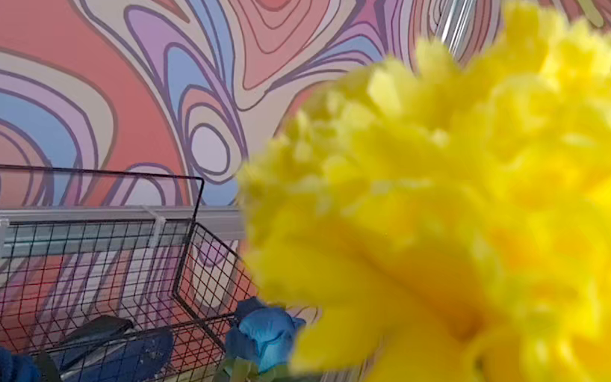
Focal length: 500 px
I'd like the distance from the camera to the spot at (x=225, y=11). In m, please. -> 0.557 meters
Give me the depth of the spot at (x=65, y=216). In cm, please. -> 46.1 centimeters
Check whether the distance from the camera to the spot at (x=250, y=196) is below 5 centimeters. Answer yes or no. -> no
